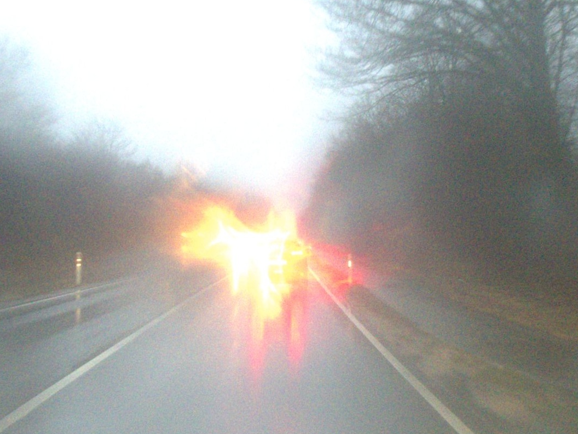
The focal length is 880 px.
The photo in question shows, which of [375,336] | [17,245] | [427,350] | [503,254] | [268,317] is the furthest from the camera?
[17,245]

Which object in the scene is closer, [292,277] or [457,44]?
[292,277]

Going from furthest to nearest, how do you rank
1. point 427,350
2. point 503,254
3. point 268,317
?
1. point 503,254
2. point 268,317
3. point 427,350

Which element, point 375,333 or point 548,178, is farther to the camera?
point 548,178

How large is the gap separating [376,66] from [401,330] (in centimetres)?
1386

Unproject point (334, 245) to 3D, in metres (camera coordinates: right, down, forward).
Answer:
(1.52, 0.92, 29.73)

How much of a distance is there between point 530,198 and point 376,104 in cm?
641

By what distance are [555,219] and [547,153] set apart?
7.03ft

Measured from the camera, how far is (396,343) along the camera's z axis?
13652 millimetres

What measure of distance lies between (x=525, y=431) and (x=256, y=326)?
17582 millimetres

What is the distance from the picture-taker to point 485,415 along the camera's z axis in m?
8.13

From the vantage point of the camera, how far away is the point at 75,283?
1174 inches

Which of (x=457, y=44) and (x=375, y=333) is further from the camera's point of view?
(x=457, y=44)

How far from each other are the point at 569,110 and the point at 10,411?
588 inches

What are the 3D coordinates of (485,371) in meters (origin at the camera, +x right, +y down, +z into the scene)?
(2.29, 1.72, 10.27)

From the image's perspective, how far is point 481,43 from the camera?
29.7 meters

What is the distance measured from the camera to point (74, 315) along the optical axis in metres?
29.8

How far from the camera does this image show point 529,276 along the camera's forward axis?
112 feet

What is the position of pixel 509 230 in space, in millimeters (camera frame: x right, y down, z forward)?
(9789, 575, 39366)

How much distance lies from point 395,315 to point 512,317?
2.36 meters

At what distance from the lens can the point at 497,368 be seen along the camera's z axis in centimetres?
1050

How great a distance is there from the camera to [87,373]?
10061 mm

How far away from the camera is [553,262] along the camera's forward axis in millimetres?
30226
